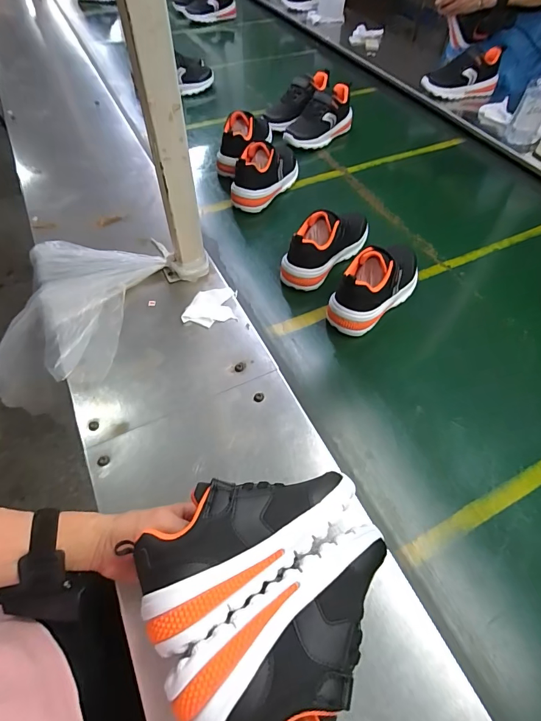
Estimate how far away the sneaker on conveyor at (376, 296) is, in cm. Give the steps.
Edge pixels: (332, 327), (410, 248)
Physical span: about 17.9 cm
Span in the image = sqrt((410 - 332)^2 + (327 - 248)^2) = 111 px
Focal length: about 390 px
Distance = focal length * physical span / span in the image = 390 * 17.9 / 111 = 62.9 cm
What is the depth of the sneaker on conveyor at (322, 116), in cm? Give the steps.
Edge pixels: (348, 85), (296, 148)
Physical span: about 20.6 cm
Span in the image = sqrt((348 - 296)^2 + (148 - 85)^2) = 82 px
Distance = focal length * physical span / span in the image = 390 * 20.6 / 82 = 98.0 cm
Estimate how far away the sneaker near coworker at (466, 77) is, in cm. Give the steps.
Edge pixels: (420, 79), (498, 79)
Physical span: about 21.6 cm
Span in the image = 498 - 420 = 78 px
Distance = focal length * physical span / span in the image = 390 * 21.6 / 78 = 108.0 cm
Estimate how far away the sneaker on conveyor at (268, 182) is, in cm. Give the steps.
Edge pixels: (259, 141), (259, 213)
Physical span: about 15.3 cm
Span in the image = 213 - 141 = 72 px
Distance = focal length * physical span / span in the image = 390 * 15.3 / 72 = 82.9 cm
